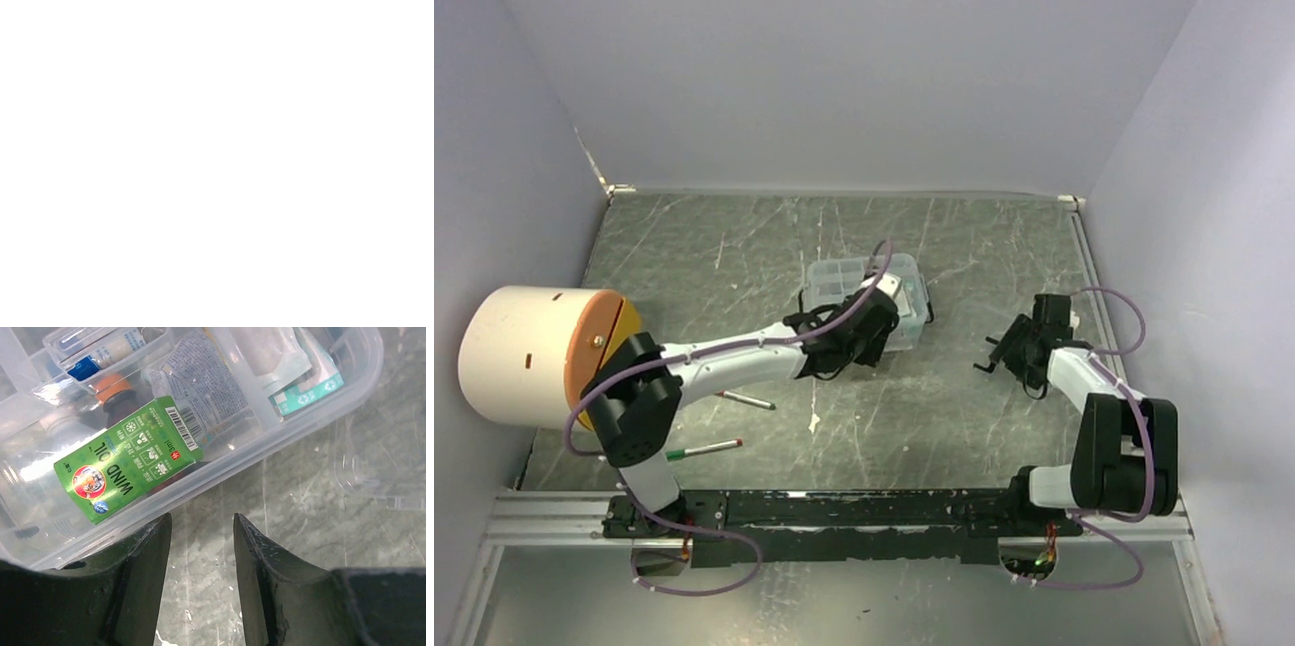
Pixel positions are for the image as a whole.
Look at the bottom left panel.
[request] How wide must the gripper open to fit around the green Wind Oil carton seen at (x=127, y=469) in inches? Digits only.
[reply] 1.9
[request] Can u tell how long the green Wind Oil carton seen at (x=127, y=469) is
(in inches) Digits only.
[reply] 3.5
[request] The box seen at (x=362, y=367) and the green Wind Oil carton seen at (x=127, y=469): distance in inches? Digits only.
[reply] 8.8
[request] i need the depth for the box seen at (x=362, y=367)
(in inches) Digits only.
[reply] 9.1
